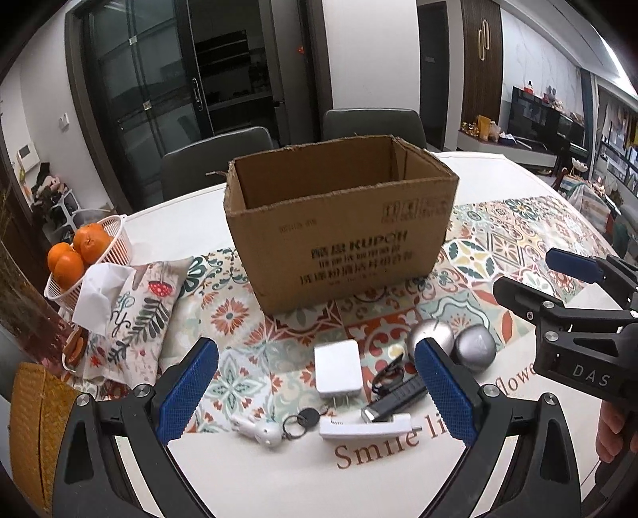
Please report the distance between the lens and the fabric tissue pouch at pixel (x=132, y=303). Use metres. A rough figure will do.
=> Roughly 0.25 m
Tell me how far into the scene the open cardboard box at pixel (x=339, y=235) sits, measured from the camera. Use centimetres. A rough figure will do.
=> Roughly 22 cm
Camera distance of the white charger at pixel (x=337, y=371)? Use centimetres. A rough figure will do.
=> Roughly 22 cm
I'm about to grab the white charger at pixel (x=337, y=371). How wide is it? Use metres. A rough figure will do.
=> Roughly 0.04 m
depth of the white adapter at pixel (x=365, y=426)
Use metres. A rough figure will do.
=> Roughly 0.16 m
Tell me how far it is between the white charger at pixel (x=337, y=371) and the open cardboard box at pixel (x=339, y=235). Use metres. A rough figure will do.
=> Roughly 0.13 m
